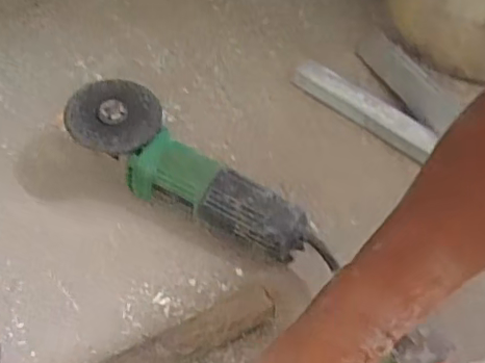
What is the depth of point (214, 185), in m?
0.56
